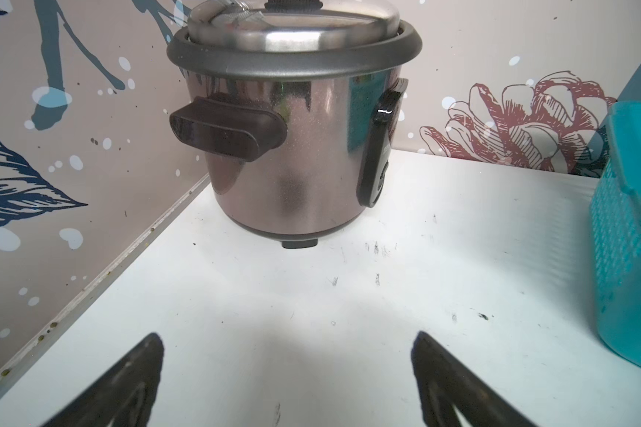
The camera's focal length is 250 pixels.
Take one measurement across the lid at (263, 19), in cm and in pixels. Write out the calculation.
Actual size ~ 15.3 cm
Edge pixels: (188, 19), (398, 19)
Size in the image = 398 - 188 = 210 px
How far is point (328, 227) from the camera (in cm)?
23.2
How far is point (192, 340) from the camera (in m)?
0.199
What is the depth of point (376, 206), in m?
0.310
